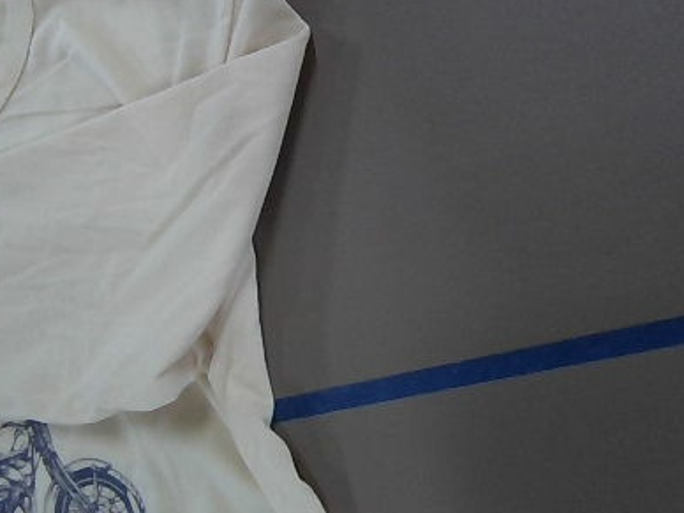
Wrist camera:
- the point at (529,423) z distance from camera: 31.5 cm
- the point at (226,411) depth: 35.1 cm
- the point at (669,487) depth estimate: 29.7 cm
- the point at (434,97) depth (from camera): 32.6 cm
